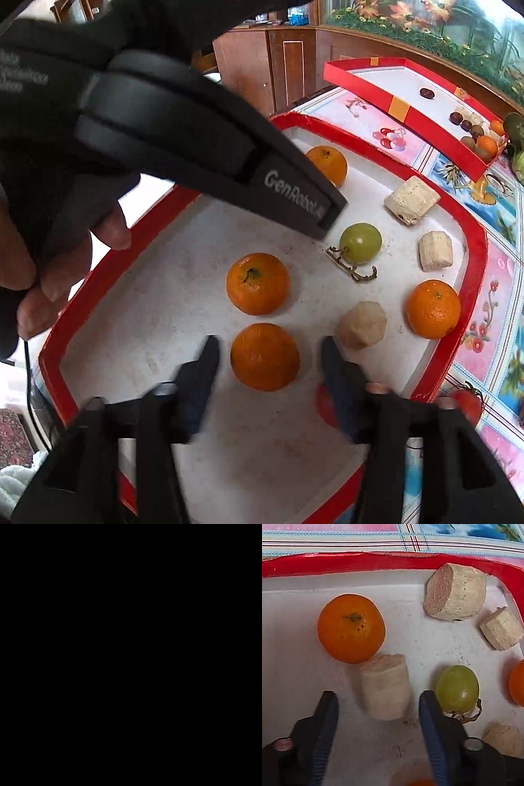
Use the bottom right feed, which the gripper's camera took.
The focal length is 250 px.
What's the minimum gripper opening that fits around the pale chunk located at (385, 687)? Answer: 0.026 m.
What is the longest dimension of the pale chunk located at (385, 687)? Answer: 0.036 m.
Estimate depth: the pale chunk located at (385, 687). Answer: 0.125 m.
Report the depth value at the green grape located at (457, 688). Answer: 0.126 m.
